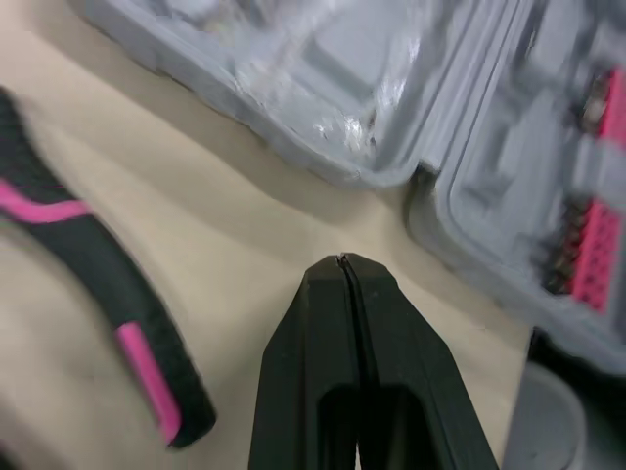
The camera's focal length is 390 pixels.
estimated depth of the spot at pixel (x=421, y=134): 12 centimetres
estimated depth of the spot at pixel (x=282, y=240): 11 centimetres
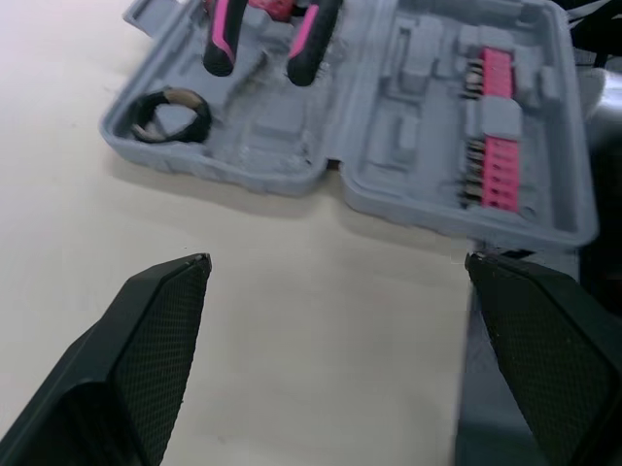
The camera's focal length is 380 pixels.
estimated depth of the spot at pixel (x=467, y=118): 21 centimetres
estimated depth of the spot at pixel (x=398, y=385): 15 centimetres
